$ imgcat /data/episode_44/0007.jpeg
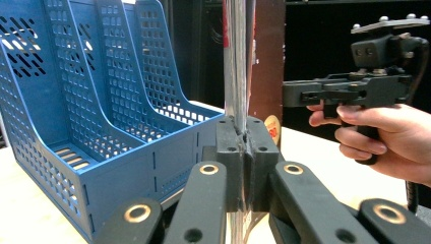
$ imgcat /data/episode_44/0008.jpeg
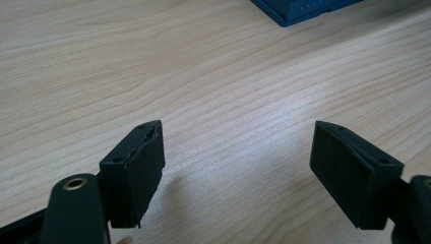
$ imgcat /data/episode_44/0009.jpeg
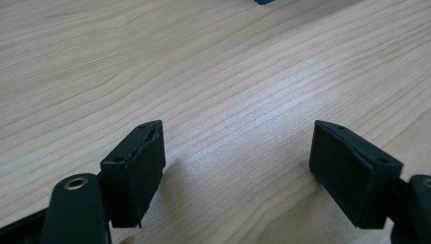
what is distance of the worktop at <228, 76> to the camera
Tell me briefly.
It's about 13.4 centimetres away.
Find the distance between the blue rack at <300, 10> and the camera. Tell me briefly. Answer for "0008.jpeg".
Roughly 17.6 centimetres.
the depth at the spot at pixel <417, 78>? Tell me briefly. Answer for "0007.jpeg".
Close to 22.8 centimetres.
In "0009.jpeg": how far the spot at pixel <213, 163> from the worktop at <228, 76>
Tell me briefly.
approx 5.5 centimetres
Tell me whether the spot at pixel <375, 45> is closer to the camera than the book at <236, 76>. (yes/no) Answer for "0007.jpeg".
No
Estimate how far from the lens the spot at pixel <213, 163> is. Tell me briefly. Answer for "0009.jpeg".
10.7 centimetres from the camera.
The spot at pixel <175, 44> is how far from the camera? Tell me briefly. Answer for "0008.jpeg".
Approximately 17.2 centimetres.
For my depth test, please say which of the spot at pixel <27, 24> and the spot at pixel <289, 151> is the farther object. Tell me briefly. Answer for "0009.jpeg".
Farther: the spot at pixel <27, 24>
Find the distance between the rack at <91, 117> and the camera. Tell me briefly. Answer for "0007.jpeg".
The depth is 34.3 centimetres.
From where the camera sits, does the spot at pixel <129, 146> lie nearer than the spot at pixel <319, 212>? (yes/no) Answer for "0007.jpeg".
No
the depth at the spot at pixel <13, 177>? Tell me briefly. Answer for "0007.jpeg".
It's 32.7 centimetres away.
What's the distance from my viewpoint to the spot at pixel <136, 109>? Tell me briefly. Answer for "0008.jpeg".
Roughly 13.7 centimetres from the viewpoint.
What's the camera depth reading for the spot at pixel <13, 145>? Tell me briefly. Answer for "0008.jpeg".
12.5 centimetres.
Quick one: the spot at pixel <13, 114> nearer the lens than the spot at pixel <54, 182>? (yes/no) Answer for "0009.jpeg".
No
